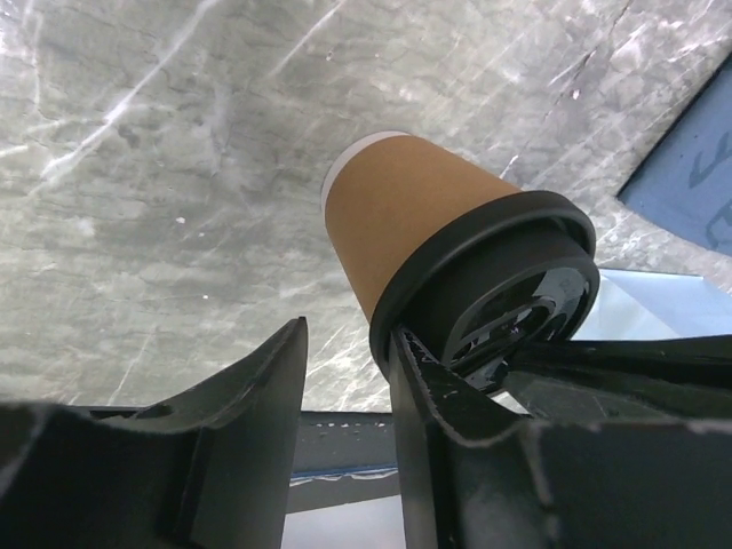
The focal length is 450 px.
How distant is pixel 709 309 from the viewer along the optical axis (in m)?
0.394

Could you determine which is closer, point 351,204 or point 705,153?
point 351,204

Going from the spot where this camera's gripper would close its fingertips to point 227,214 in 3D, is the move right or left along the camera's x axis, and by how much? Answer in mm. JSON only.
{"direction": "left", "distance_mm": 54}

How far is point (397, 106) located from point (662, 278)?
1.170 feet

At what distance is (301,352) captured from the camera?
0.455ft

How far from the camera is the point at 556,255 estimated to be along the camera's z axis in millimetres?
128

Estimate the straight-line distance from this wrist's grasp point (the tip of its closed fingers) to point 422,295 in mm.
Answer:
31

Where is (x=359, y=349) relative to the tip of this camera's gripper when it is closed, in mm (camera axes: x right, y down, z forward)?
(3, 30, 146)

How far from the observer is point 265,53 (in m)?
0.160

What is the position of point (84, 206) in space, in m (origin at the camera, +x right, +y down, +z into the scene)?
(-0.105, -0.027, 0.166)

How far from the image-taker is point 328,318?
0.863ft

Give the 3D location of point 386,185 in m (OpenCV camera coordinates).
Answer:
(0.008, -0.034, 0.164)

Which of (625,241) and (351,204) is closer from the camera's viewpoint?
(351,204)

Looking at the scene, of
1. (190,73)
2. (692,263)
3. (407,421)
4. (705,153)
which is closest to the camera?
(407,421)

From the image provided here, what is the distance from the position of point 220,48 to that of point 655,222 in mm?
336

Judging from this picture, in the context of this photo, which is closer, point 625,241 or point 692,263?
point 625,241

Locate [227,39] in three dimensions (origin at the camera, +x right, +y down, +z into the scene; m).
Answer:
(-0.047, -0.082, 0.153)

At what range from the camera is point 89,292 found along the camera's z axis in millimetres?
189

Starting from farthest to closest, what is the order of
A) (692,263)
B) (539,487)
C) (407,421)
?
(692,263), (407,421), (539,487)

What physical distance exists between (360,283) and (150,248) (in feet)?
0.308

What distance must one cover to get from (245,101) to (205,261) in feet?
0.244

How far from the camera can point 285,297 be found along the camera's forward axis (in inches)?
9.39

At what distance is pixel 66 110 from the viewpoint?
14.6 centimetres

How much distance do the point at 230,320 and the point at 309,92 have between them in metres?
0.121

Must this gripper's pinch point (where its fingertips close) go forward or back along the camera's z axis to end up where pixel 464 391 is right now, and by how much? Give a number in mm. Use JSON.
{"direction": "back", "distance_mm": 61}

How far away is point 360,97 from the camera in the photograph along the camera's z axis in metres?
0.187

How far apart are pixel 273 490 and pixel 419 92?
16.7 centimetres
